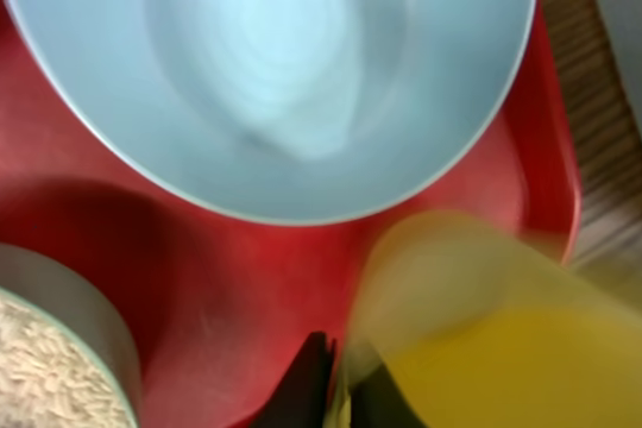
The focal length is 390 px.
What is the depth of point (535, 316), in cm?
17.0
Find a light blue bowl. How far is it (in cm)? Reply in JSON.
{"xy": [291, 108], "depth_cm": 13.1}
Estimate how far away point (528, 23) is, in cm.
9.7
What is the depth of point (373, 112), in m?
0.13
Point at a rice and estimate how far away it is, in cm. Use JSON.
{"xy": [33, 384], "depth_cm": 11.8}
